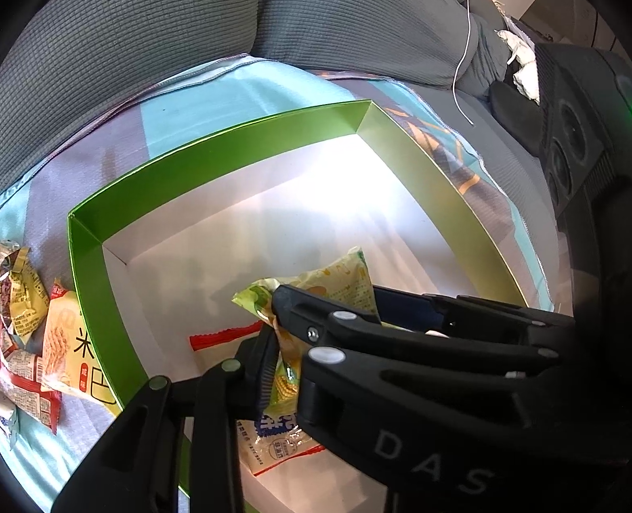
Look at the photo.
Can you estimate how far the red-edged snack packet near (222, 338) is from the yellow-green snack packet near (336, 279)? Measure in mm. Best guess: 72 mm.
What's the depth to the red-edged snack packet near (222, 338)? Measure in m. The red-edged snack packet near (222, 338) sits about 0.127 m away.
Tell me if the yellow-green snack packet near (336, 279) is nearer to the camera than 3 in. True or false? False.
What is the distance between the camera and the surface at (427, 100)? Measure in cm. Depth: 39.5 cm.
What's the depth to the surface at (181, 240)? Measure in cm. It's 14.5 cm away.
